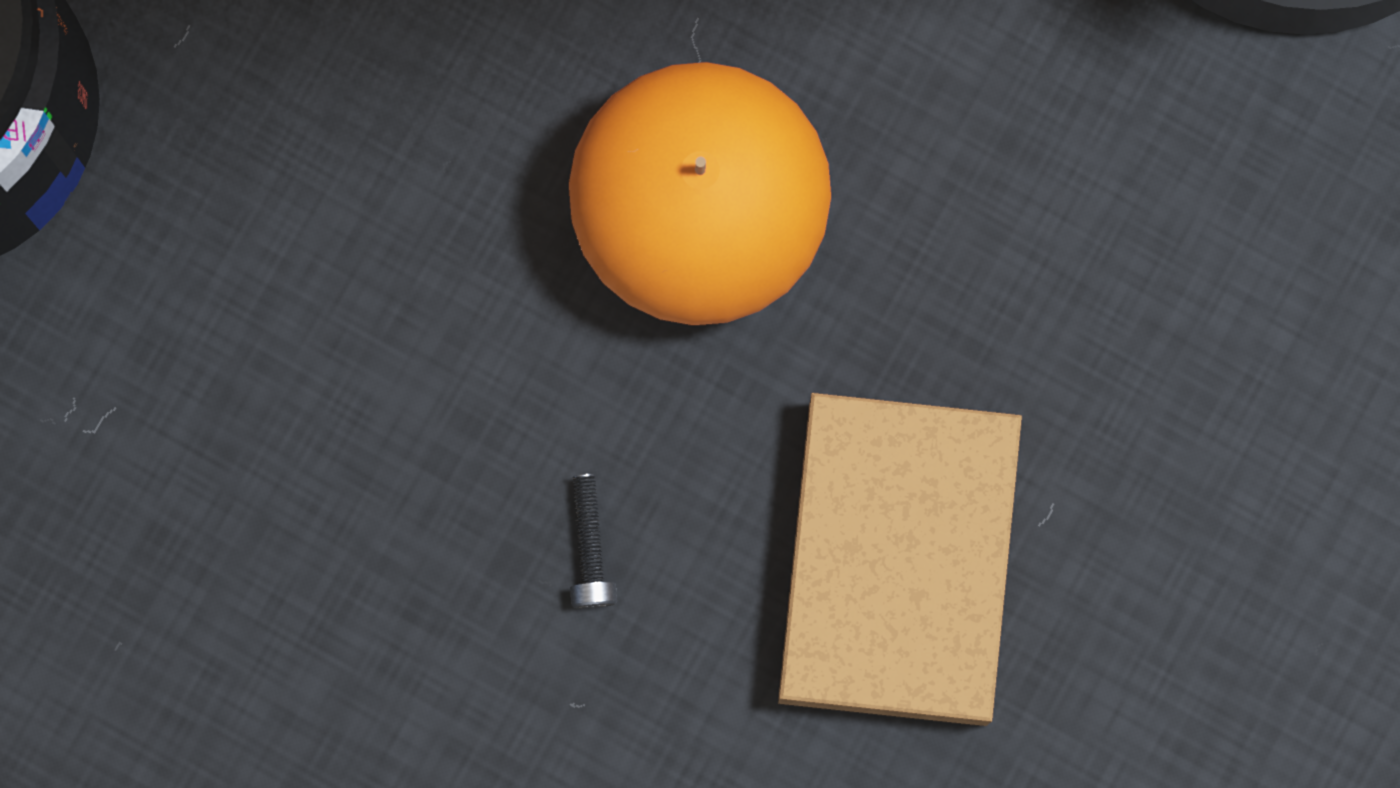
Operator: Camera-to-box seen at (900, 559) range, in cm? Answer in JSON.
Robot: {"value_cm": 100.8}
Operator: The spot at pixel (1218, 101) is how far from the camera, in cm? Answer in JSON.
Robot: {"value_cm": 104.5}
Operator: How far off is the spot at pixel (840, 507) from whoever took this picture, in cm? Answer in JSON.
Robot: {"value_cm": 100.9}
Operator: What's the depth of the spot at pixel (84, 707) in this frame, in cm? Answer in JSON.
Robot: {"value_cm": 102.2}
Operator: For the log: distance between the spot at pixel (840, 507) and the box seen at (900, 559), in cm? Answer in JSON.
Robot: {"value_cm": 1.9}
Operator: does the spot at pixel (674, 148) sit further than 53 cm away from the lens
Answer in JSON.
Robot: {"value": true}
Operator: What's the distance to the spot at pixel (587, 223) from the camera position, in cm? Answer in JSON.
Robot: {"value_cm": 99.6}
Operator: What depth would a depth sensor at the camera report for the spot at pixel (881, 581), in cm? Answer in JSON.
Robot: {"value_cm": 100.7}
